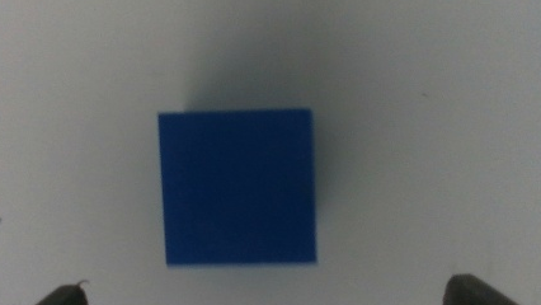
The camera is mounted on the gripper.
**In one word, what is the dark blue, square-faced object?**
Block

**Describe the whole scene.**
A single dark blue block with a square face sits on a plain, pale grey surface, with a soft shadow beside it. Dark tips, probably the gripper's fingers, poke in at the bottom left and bottom right corners. The picture is dim and slightly blurry.

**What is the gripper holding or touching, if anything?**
Nothing

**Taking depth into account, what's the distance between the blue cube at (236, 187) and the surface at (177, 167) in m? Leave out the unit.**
0.021

